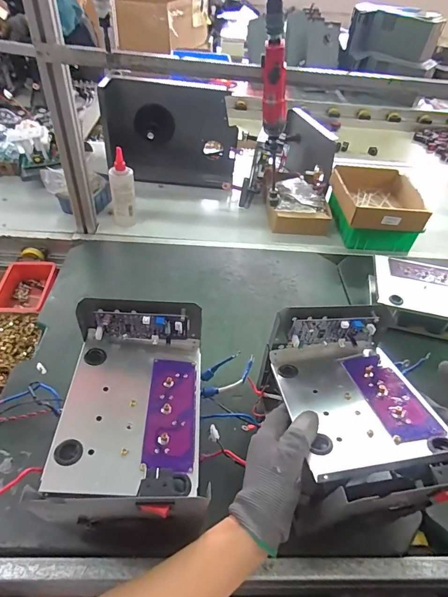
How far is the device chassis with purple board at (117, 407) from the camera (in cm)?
41.2
